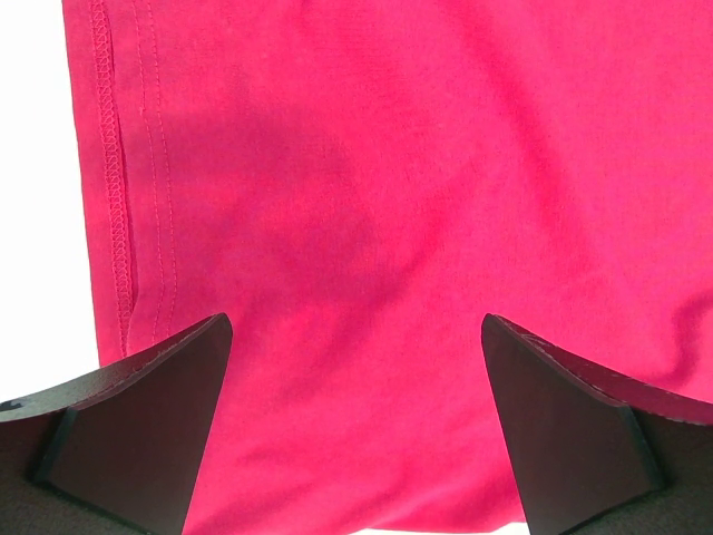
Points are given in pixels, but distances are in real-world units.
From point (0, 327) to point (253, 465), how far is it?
0.483 ft

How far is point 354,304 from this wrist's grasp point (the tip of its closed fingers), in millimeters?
71

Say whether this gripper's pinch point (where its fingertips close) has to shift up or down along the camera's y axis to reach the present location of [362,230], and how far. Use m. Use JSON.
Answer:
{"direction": "up", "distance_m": 0.039}

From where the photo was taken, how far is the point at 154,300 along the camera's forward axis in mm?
215

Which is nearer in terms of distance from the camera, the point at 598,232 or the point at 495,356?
the point at 495,356

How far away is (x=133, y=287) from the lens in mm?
216

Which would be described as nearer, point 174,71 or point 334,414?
point 174,71

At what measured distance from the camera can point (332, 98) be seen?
20.5 cm

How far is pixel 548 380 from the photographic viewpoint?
0.321 feet

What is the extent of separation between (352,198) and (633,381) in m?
0.149

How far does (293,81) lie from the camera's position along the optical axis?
0.203 metres

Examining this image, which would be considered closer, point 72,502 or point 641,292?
point 72,502

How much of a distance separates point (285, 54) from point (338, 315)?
126mm

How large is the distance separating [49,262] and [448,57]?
8.59 inches

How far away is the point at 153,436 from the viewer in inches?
3.72

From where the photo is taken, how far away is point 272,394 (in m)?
0.226

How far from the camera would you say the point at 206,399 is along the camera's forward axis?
126mm

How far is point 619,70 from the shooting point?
0.208 meters

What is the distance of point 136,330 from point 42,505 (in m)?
0.161

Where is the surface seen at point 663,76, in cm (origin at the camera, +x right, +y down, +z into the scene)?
(14.7, -9.6, 20.9)

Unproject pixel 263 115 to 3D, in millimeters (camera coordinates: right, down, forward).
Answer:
(-45, -75, 205)

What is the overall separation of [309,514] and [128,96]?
230 mm

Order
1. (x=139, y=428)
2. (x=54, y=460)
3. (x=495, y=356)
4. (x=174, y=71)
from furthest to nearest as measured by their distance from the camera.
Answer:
(x=174, y=71)
(x=495, y=356)
(x=139, y=428)
(x=54, y=460)

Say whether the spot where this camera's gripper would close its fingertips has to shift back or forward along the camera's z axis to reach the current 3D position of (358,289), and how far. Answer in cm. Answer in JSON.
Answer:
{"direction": "forward", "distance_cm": 6.9}

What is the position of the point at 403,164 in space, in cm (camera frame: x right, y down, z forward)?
(2.1, -5.3, 21.0)

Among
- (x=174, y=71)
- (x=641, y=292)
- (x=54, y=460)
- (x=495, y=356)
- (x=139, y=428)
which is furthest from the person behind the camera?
(x=641, y=292)

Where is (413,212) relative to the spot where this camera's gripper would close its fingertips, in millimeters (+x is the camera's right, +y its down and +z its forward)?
(28, -48, 65)
